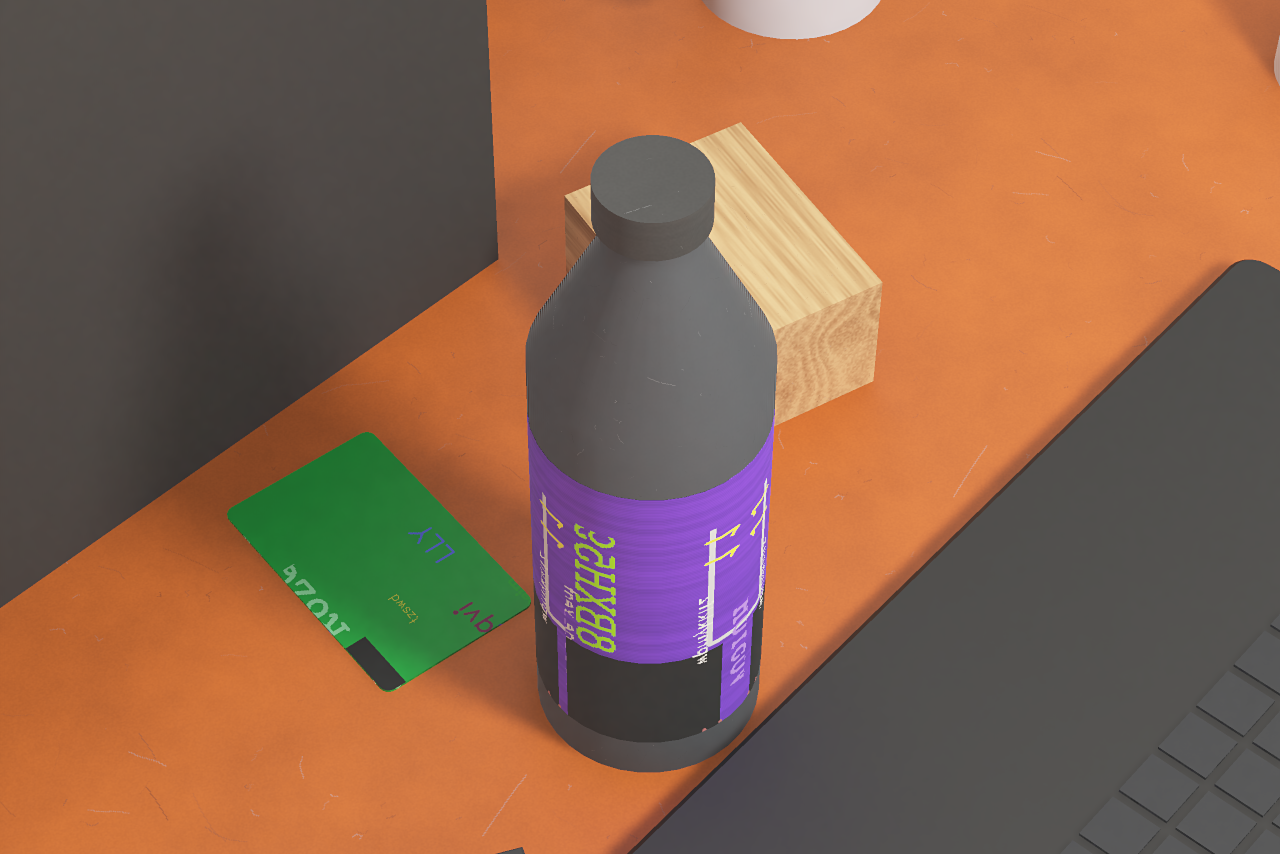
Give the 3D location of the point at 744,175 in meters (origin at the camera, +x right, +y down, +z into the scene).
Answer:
(0.033, -0.079, 0.957)

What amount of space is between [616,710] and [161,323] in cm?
17.5

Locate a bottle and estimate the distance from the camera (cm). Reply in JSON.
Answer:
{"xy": [650, 473], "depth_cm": 76.4}

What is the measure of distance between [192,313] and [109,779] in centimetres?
13.7

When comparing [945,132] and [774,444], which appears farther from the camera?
[945,132]

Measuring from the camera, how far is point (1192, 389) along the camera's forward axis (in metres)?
0.944

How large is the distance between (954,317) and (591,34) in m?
0.179

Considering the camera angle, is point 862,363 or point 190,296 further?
point 862,363

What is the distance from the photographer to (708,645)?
0.826 metres

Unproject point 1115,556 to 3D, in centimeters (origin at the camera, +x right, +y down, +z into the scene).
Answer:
(14.1, 3.8, 90.1)

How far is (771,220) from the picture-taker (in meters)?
0.944

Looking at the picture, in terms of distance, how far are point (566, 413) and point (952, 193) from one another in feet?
0.961

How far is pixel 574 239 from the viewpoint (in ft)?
3.144

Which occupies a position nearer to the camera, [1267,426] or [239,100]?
[239,100]

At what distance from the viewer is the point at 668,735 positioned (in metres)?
0.851

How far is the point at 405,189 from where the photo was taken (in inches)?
36.79

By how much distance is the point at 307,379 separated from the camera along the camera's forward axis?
3.127 feet

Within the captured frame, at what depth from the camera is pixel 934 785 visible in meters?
0.848
